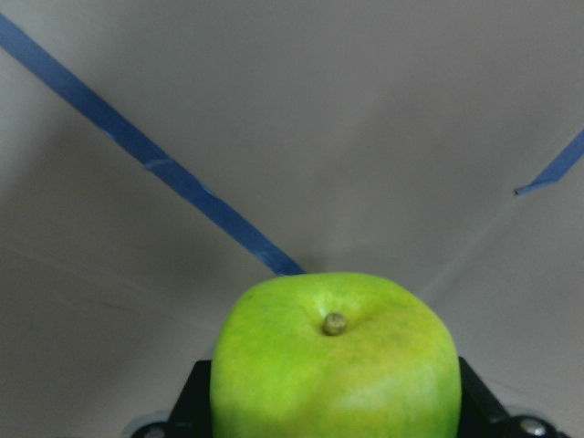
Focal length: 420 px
gripper-frame vertical shift to the apple (cm; count down as positive)	-2.3
